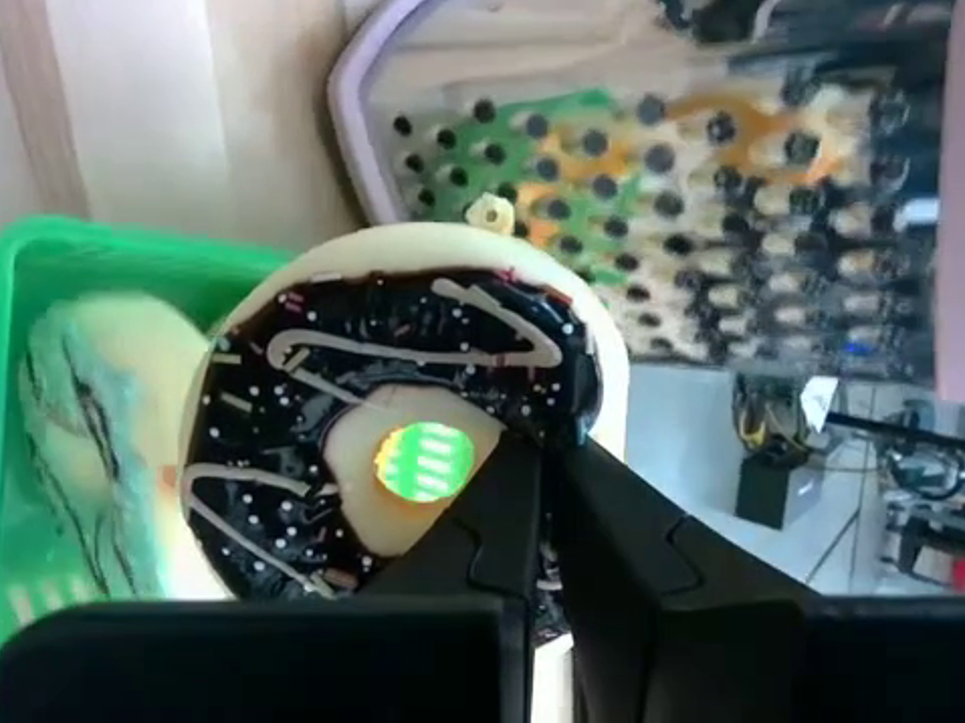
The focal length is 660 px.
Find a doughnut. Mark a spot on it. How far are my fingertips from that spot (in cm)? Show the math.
Where the fingertips would meet: at (561, 466), depth ~ 10.9 cm
Doughnut: at (390, 451), depth ~ 10.7 cm
Forward = object depth - fingertip depth = 10.7 - 10.9 = -0.2 cm
Right of the fingertips ~ -2.8 cm
Down from the fingertips ~ -0.3 cm
Straight-line distance = sqrt(forward**2 + right**2 + down**2) = sqrt((-0.2)**2 + (-2.8)**2 + (-0.3)**2) = 2.8 cm
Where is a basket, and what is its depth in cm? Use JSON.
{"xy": [55, 400], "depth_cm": 14.1}
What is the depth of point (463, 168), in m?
0.208
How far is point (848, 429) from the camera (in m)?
3.672
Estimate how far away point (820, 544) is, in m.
3.739
